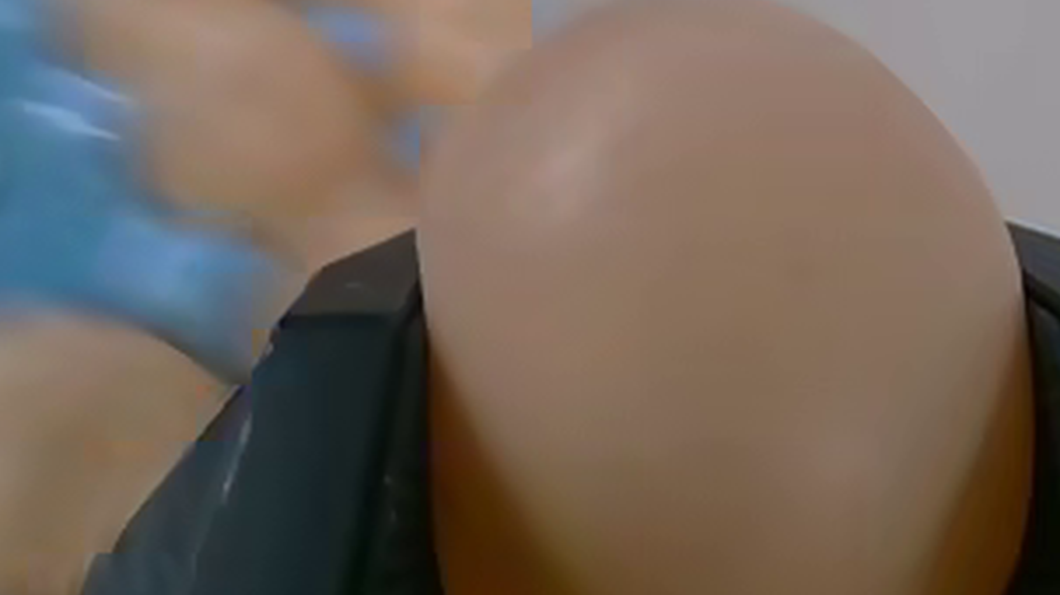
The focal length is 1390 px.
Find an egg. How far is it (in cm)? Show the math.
Pixel: (732, 397)
Endpoints: (430, 396), (1027, 358)
Span in the image = sqrt((1027 - 430)^2 + (396 - 358)^2) = 598 px
Real span: about 3.4 cm
Distance from the camera = focal length * real span / span in the image = 1390 * 3.4 / 598 = 7.9 cm
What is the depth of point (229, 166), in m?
0.21
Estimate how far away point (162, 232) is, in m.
0.20
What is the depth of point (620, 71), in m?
0.08
